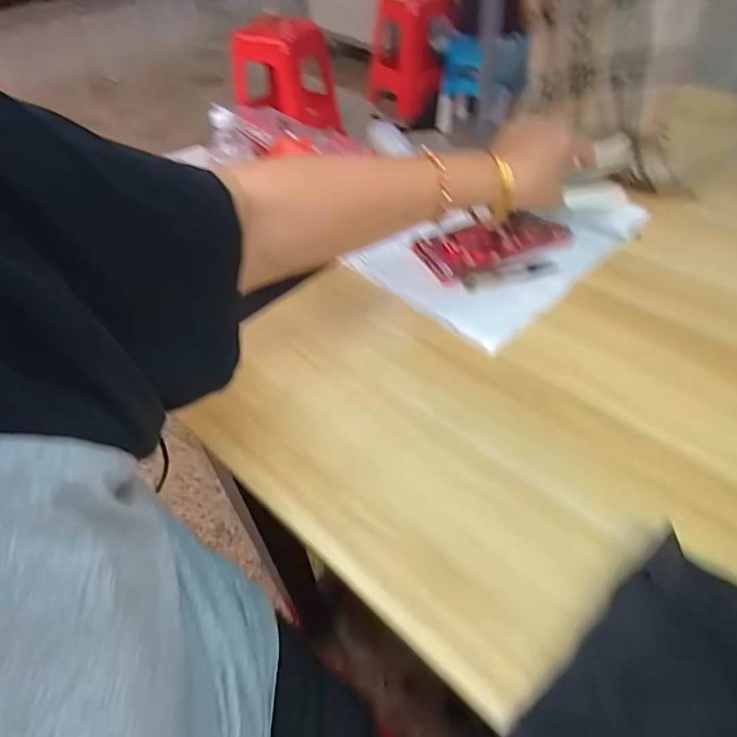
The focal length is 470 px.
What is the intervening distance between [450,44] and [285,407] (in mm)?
2462

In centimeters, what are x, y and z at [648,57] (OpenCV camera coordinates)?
(27.9, -30.9, 46.7)

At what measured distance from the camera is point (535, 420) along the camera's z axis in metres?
0.372

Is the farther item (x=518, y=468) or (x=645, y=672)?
(x=518, y=468)

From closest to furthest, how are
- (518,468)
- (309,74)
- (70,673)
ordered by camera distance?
(70,673), (518,468), (309,74)

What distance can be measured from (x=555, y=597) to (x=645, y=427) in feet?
0.525

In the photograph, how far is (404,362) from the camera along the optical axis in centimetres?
42.1

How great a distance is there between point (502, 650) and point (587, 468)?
143 millimetres

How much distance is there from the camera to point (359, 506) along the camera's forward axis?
333 millimetres

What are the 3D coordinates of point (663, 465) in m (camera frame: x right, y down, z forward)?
(0.213, 0.070, 0.337)

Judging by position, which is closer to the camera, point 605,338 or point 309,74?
point 605,338

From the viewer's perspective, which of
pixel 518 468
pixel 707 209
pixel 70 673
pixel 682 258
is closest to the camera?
pixel 70 673

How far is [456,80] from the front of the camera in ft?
7.024

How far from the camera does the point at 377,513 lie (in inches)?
12.95

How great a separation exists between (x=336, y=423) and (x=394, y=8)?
102.63 inches

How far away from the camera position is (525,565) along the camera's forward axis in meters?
0.296

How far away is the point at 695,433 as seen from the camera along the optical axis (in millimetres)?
357

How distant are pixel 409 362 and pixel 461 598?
0.653 ft

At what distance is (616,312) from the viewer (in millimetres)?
445

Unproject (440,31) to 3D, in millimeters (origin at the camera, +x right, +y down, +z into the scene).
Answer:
(338, -1585, 2205)

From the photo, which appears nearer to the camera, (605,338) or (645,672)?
(645,672)

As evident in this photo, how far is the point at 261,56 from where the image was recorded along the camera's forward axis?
74.06 inches

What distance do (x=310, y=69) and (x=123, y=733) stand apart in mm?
2698
